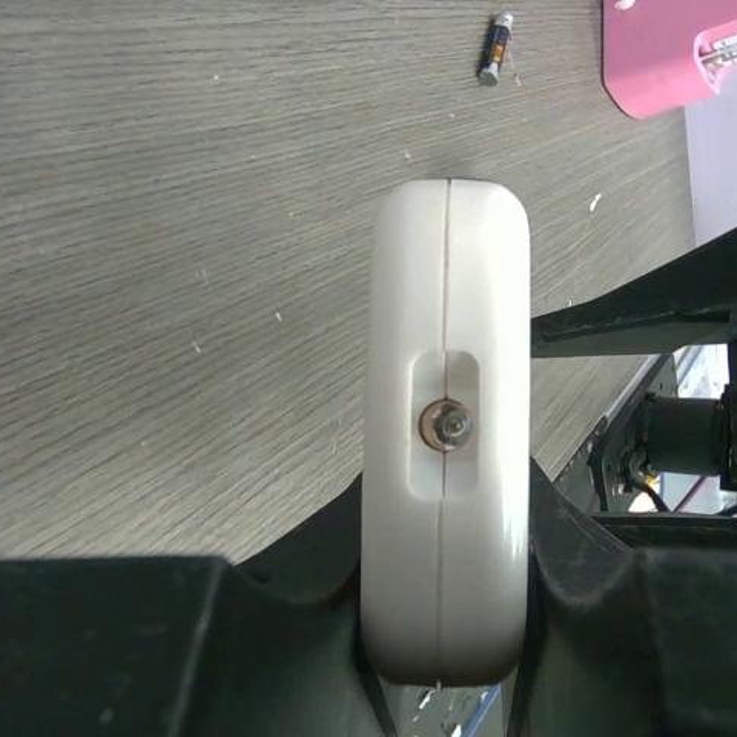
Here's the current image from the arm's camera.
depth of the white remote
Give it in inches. 2.9 inches
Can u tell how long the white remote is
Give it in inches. 2.3 inches
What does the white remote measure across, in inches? 0.7 inches
